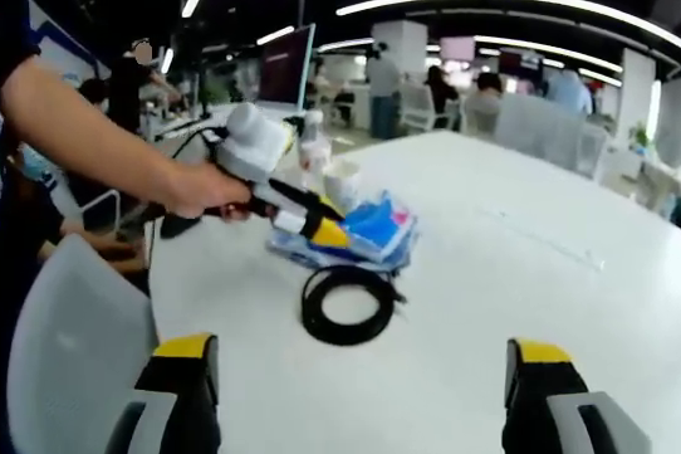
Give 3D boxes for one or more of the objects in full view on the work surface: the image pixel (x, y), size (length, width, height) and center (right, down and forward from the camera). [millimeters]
black coiled cable: [322, 281]; [121, 100, 16]; [8, 90, 298] mm

